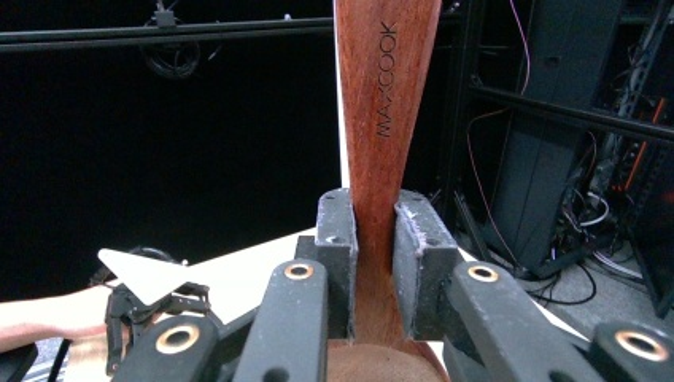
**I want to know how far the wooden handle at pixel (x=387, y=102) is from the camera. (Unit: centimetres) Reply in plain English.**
Close to 8.0 centimetres.

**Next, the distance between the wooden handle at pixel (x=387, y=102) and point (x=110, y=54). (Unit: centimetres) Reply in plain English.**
99.0 centimetres or so.

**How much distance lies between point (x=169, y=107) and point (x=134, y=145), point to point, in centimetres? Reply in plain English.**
About 14.0 centimetres.

